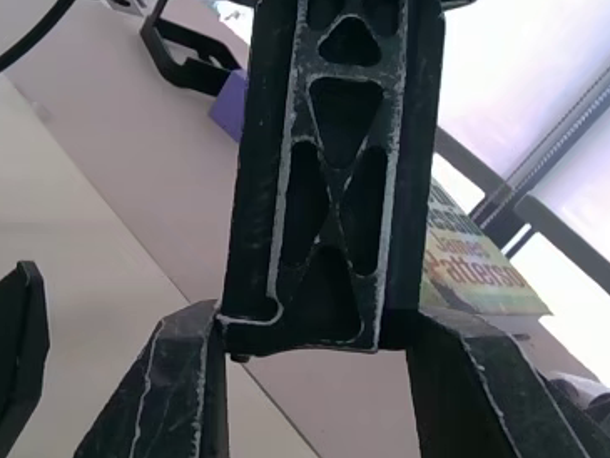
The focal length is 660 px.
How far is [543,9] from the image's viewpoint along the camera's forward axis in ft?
2.811

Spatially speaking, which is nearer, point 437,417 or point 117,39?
point 437,417

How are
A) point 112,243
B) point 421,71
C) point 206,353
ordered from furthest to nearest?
point 112,243 → point 421,71 → point 206,353

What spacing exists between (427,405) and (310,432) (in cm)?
27.5

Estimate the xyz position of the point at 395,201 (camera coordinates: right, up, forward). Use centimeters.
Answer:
(1.3, 0.4, 9.4)

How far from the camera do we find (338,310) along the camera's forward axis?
9.1 cm

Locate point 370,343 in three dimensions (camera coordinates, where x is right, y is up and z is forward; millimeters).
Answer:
(9, -16, 91)

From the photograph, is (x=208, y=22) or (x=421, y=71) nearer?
(x=421, y=71)

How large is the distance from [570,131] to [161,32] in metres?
0.520

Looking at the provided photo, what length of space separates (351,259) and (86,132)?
39.4cm

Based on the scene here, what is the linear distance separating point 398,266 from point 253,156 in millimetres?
26

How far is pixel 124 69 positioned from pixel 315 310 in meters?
0.514

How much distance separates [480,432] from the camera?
0.070 m

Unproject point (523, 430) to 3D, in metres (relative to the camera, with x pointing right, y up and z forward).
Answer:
(0.022, -0.020, 0.065)

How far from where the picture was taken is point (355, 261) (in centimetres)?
9.1

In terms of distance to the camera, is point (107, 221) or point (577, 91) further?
point (577, 91)

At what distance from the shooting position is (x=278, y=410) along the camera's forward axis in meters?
0.347

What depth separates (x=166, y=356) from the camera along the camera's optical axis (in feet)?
0.247

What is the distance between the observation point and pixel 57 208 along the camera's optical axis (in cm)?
37.0

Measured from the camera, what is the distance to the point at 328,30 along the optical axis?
0.311 feet

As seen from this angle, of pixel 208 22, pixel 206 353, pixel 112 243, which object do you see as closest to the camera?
pixel 206 353

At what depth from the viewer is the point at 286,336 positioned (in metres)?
0.091

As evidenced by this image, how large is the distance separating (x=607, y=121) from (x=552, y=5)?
0.161 meters
